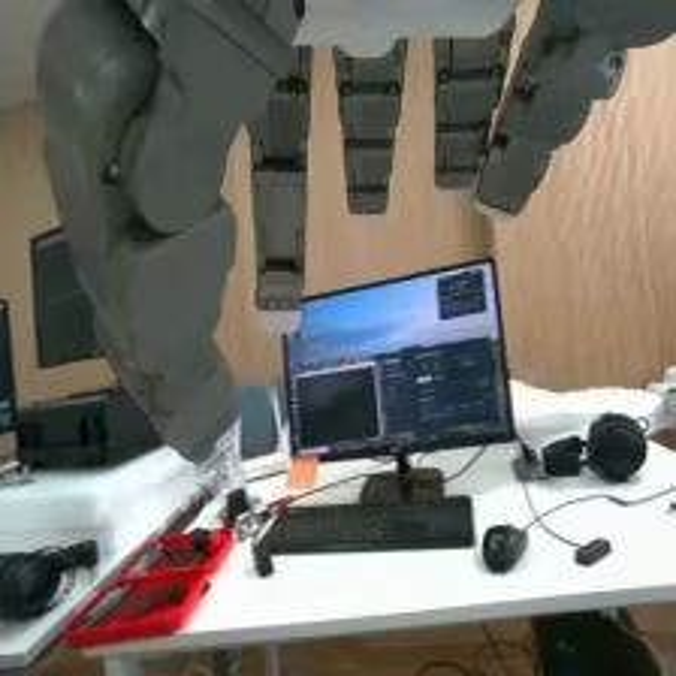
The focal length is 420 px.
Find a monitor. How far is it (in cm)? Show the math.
Pixel: (402, 366)
Opposite edges: (287, 377), (503, 351)
Span in pixels = √((503 - 287)² + (377 - 351)²) = 218 px
Real span ≈ 54.0 cm
Distance = focal length · real span / span in pixels = 420 · 54.0 / 218 = 104.0 cm
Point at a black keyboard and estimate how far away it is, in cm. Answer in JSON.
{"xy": [448, 523], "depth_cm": 81.6}
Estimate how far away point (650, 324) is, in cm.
234.1
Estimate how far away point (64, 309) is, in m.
1.28
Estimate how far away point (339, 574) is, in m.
0.75
